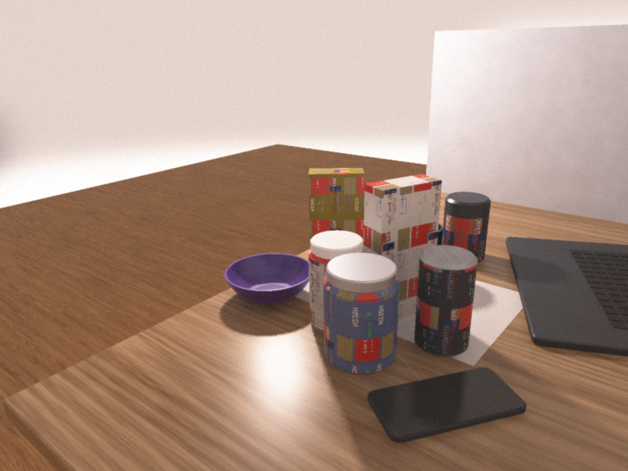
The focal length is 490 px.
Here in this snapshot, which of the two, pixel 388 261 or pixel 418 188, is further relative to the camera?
pixel 418 188

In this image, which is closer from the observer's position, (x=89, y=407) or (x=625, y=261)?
(x=89, y=407)

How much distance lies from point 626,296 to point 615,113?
44.8 cm

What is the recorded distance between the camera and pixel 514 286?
0.763m

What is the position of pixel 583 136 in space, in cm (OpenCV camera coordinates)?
(55.6, -20.3, 101.5)

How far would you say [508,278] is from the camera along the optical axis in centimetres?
78.9

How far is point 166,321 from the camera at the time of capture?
0.684 m

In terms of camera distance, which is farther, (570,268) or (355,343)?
(570,268)

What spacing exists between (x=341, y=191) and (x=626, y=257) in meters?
0.492

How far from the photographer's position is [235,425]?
492 mm

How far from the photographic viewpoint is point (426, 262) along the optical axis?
1.847ft

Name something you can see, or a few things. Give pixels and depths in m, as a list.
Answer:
- can (466,221): 0.810 m
- phone (443,404): 0.503 m
- jar (361,312): 0.529 m

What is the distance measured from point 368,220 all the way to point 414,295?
131 mm

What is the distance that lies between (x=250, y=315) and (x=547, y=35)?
32.52 inches

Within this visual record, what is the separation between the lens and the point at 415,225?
2.097 feet

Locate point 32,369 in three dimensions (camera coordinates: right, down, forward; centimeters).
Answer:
(-121.2, 57.6, 212.1)

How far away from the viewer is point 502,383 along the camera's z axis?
0.533 meters

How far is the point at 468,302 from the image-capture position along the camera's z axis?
569 mm
